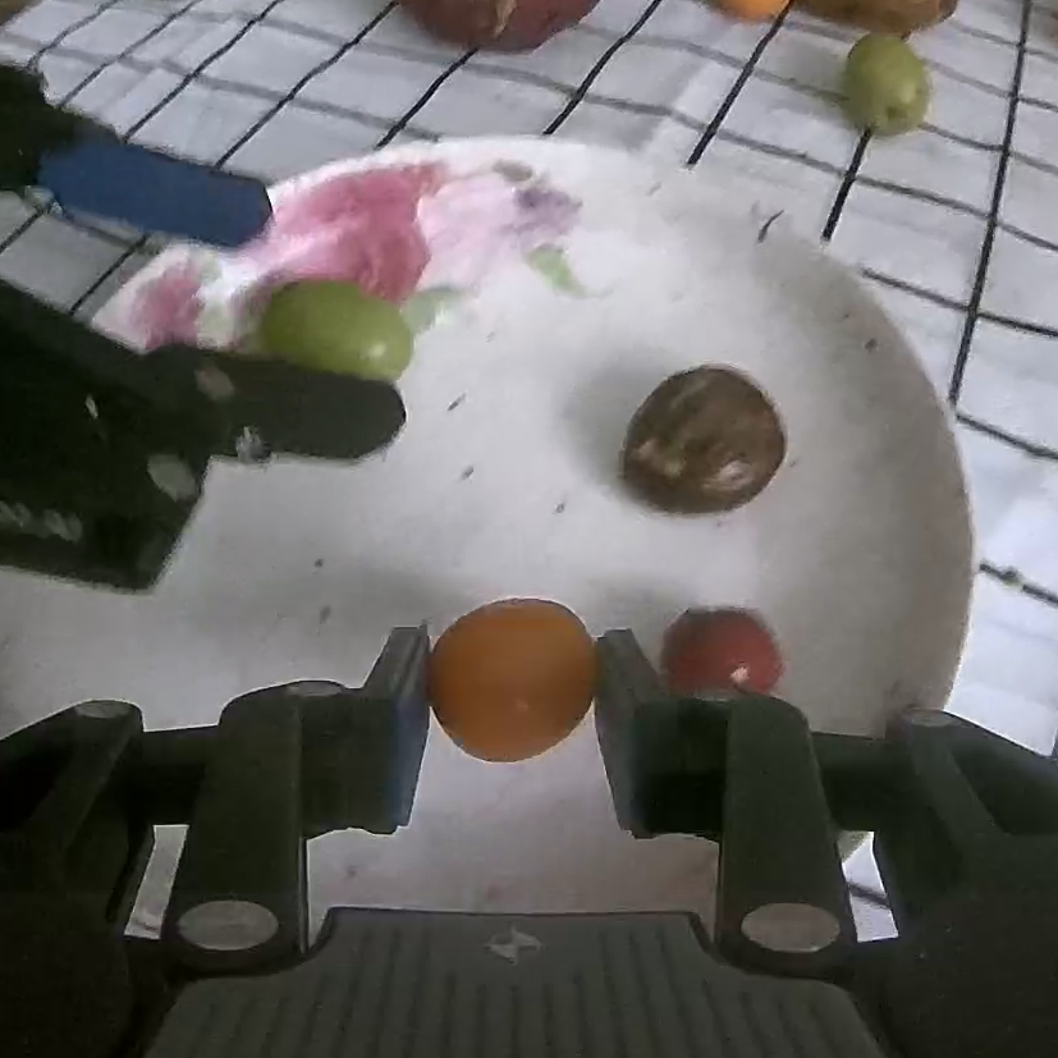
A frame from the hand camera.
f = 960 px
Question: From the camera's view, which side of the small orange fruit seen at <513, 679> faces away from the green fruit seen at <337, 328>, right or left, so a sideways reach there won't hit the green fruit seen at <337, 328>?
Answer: right

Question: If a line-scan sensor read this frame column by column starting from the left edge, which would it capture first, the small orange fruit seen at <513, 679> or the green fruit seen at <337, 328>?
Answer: the green fruit

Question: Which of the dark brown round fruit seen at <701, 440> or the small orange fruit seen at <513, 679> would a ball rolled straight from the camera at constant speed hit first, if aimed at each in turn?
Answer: the small orange fruit

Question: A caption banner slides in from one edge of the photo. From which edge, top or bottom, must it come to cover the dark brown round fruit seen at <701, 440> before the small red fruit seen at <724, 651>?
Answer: top

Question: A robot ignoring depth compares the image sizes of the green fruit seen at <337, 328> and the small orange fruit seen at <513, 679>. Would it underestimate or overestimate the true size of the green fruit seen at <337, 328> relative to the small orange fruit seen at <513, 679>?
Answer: underestimate

